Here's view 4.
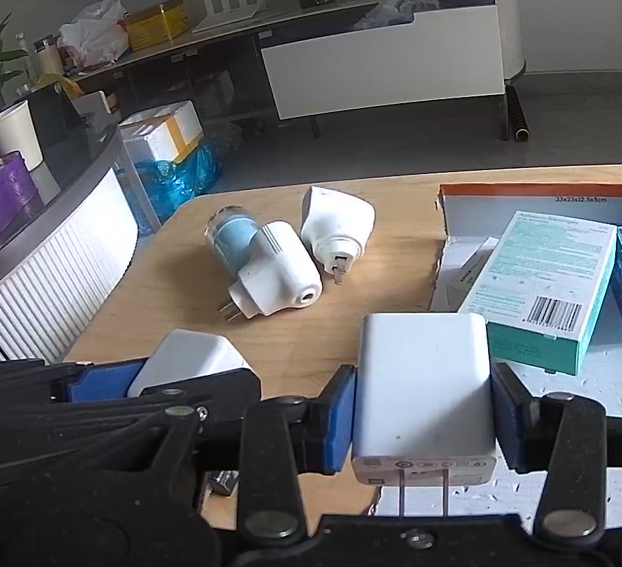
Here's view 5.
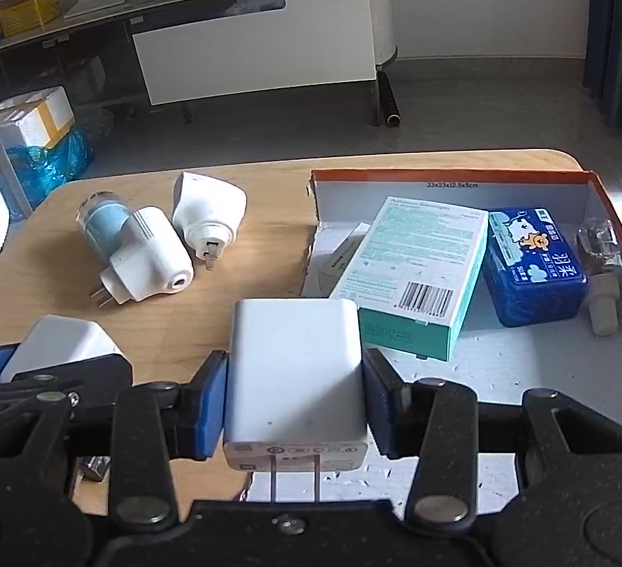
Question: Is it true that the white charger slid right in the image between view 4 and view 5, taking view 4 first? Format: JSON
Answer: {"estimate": "no"}

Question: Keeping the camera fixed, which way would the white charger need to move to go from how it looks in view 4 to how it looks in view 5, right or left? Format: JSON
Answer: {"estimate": "left"}

